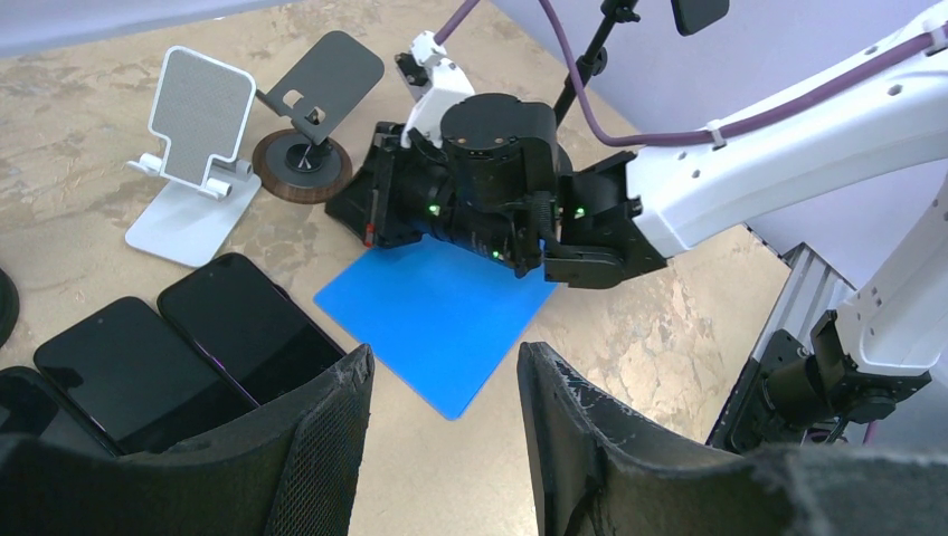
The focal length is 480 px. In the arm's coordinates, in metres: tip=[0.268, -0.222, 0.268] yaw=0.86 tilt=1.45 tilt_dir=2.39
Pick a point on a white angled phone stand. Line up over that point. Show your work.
White angled phone stand: pixel (179, 231)
Where the gripper would land: (357, 497)
Error right in the image ≈ -0.174 m
Error up in the image ≈ 0.188 m
Image right, in the arm's axes = (cos(yaw), sin(yaw)) = (cos(0.86), sin(0.86)) = (0.652, 0.758)
Image up, in the arm's axes = (-sin(yaw), cos(yaw)) = (-0.758, 0.652)
Move = error right × image right + error up × image up = -0.174 × (0.652, 0.758) + 0.188 × (-0.758, 0.652) = (-0.256, -0.009) m
New position = tip + move = (0.268, -0.222) + (-0.256, -0.009) = (0.012, -0.231) m
Length of the move = √((-0.256)² + (-0.009)²) = 0.256 m
Lined up already (within 0.02 m)? 0.256 ≥ 0.02, so no
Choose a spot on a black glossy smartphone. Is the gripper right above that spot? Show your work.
Black glossy smartphone: pixel (40, 415)
Where the gripper would land: (357, 497)
Error right in the image ≈ -0.202 m
Error up in the image ≈ 0.033 m
Image right, in the arm's axes = (cos(yaw), sin(yaw)) = (cos(0.86), sin(0.86)) = (0.652, 0.758)
Image up, in the arm's axes = (-sin(yaw), cos(yaw)) = (-0.758, 0.652)
Move = error right × image right + error up × image up = -0.202 × (0.652, 0.758) + 0.033 × (-0.758, 0.652) = (-0.157, -0.132) m
New position = tip + move = (0.268, -0.222) + (-0.157, -0.132) = (0.111, -0.354) m
Length of the move = √((-0.157)² + (-0.132)²) = 0.205 m
Lined up (within 0.02 m)? 0.205 ≥ 0.02, so no
